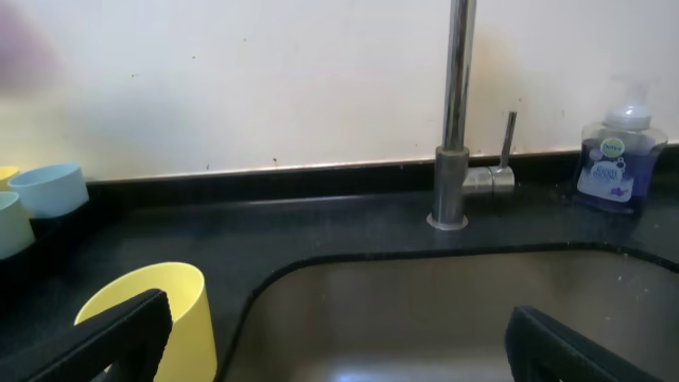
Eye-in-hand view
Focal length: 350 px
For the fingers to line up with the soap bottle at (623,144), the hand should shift 32 cm to the right.
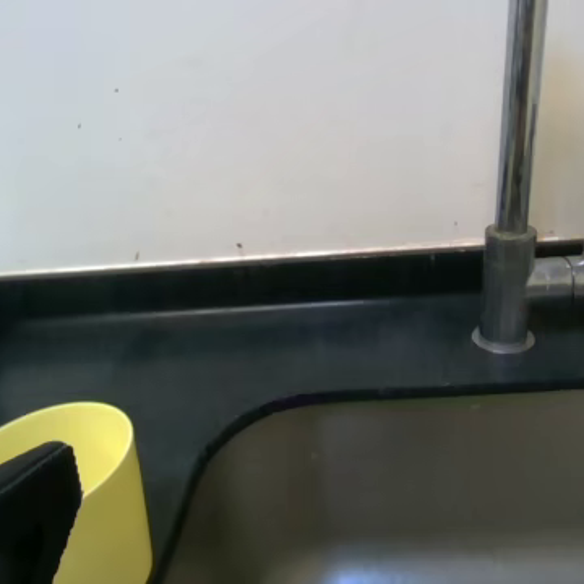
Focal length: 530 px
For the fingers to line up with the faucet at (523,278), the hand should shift 13 cm to the right.
